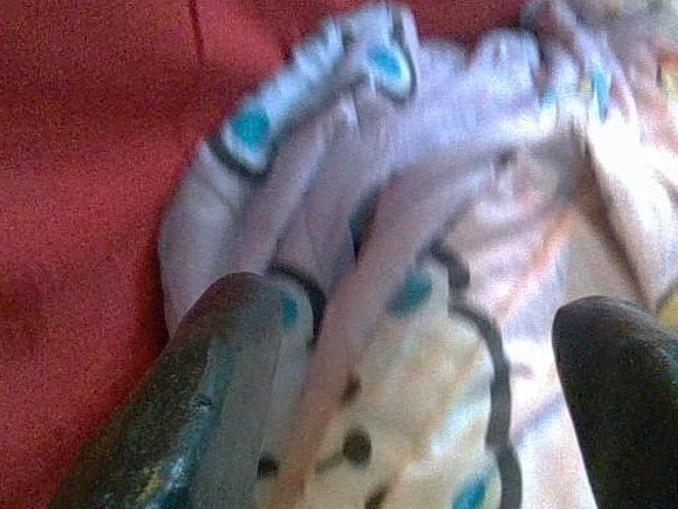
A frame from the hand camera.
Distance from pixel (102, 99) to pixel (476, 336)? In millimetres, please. Roughly 189 millimetres.
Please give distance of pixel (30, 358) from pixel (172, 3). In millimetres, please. Roughly 162 millimetres.
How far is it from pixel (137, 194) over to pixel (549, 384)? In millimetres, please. Roughly 219 millimetres.
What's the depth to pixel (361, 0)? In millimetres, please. Roughly 388 millimetres.
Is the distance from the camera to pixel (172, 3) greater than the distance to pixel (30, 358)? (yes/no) No.
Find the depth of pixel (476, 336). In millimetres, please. Roughly 263 millimetres.
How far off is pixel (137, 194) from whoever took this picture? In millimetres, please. Roughly 274 millimetres.
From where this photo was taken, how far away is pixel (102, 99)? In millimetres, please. Roughly 216 millimetres.
